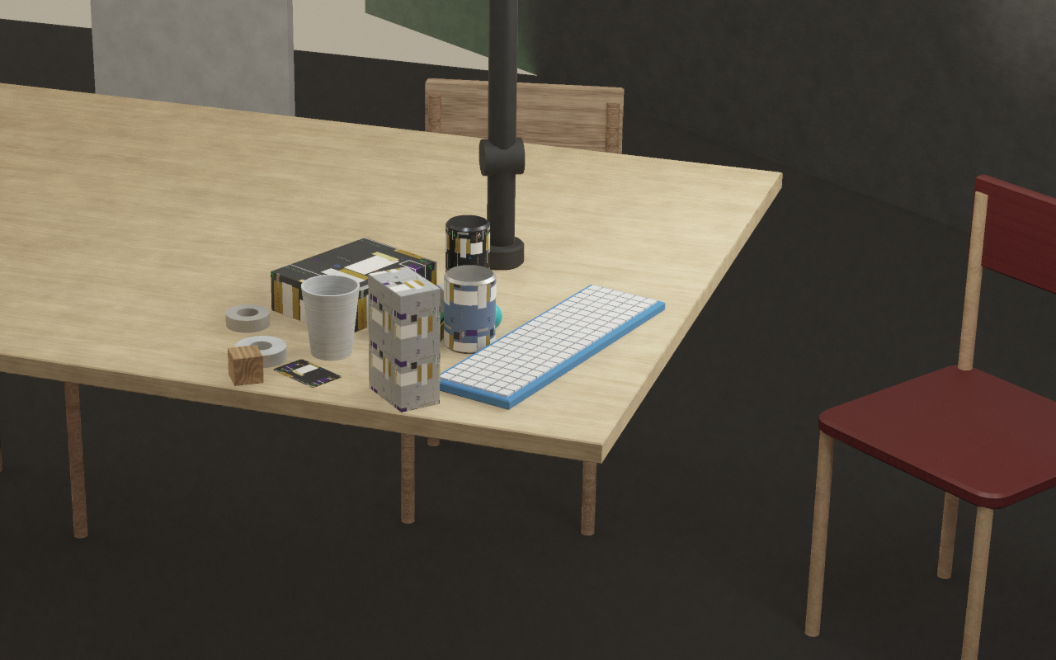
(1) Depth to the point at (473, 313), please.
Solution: 3.20m
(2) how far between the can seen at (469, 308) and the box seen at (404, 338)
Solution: 0.22m
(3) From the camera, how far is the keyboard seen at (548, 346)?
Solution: 3.21m
